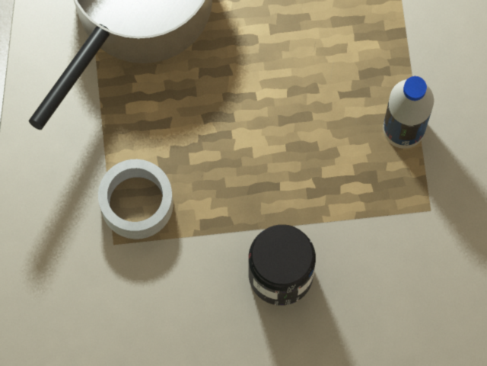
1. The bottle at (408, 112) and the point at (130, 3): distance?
1.5 ft.
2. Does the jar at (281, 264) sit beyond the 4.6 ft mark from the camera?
Yes.
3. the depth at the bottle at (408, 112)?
8.4 ft.
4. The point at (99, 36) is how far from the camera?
8.6 ft.
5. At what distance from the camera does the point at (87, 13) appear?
9.1 ft.
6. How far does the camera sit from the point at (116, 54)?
8.9 ft.
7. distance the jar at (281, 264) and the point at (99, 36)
1.3 ft.
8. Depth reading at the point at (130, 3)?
9.1 ft.
